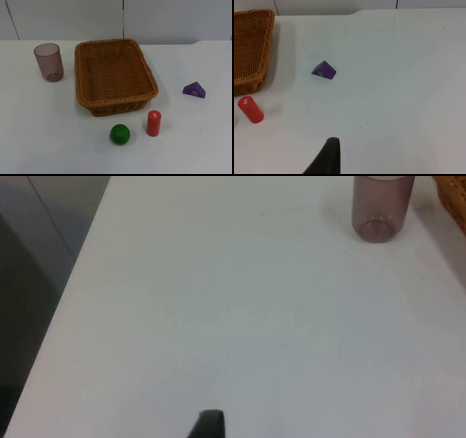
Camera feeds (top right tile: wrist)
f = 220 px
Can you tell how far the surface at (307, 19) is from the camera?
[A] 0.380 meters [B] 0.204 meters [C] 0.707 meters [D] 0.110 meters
C
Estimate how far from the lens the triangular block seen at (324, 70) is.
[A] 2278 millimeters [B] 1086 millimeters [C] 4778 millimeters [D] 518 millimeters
D
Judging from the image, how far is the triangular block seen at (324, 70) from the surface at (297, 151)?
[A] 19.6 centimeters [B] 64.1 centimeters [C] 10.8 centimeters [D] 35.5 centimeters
A
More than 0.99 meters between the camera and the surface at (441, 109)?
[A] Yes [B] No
B
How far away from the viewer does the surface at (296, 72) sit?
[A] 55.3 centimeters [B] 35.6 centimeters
A
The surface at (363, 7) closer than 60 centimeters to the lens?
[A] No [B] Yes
A
